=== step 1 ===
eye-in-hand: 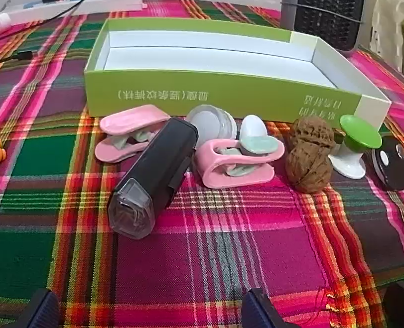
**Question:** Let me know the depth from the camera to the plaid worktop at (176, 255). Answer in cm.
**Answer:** Approx. 13.8cm

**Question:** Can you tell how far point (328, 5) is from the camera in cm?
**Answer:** Approx. 35.0cm

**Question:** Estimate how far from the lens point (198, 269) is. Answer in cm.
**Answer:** Approx. 13.4cm

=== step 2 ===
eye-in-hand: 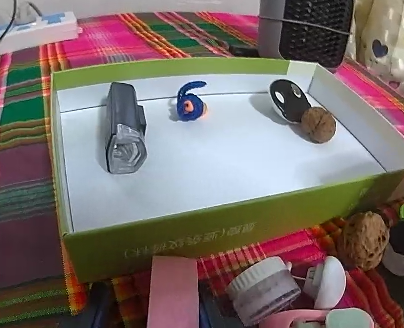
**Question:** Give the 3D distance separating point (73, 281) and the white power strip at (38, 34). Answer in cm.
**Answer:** Approx. 33.2cm

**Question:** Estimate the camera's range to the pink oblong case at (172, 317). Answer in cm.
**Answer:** Approx. 9.2cm

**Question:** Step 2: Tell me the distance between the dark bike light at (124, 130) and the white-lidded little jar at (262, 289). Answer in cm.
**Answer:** Approx. 10.3cm

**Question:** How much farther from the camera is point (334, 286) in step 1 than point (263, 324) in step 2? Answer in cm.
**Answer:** 3.2cm

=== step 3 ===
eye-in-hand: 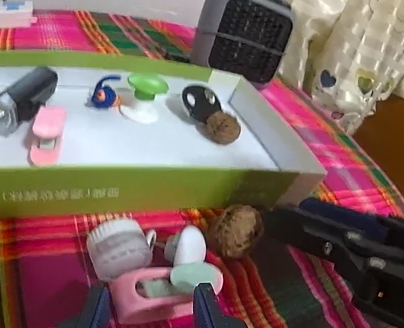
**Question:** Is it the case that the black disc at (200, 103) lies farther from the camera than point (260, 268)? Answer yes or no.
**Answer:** Yes

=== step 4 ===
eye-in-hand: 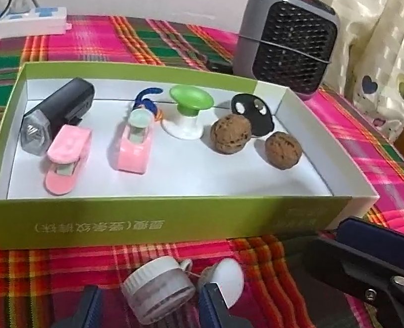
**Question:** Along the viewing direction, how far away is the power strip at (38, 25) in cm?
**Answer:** Approx. 33.0cm

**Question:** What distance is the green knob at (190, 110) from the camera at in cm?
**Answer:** Approx. 21.7cm

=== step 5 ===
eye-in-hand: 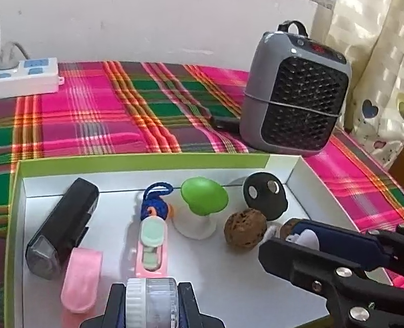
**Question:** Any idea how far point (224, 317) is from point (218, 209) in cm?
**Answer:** Approx. 6.9cm

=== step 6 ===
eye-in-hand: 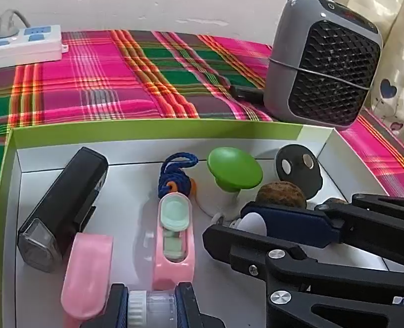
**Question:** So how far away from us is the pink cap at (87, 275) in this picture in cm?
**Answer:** Approx. 10.6cm

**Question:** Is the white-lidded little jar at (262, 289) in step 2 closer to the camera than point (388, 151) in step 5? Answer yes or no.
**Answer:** Yes

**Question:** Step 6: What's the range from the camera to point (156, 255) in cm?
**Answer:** Approx. 12.7cm

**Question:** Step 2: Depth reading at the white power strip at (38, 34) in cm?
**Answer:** Approx. 32.1cm

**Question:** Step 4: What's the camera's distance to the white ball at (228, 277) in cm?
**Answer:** Approx. 12.5cm

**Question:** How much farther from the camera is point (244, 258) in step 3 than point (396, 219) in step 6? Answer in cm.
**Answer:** 4.9cm

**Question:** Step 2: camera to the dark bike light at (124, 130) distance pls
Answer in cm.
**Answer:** Approx. 15.5cm

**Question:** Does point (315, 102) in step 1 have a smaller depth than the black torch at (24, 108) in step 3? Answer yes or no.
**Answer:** No

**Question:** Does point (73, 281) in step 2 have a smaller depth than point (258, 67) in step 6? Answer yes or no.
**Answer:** Yes

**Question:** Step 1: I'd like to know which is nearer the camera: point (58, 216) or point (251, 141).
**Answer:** Point (58, 216)

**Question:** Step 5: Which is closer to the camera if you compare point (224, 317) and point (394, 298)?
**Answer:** Point (394, 298)

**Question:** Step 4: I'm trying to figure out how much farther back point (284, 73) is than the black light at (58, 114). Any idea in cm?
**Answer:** Approx. 15.9cm

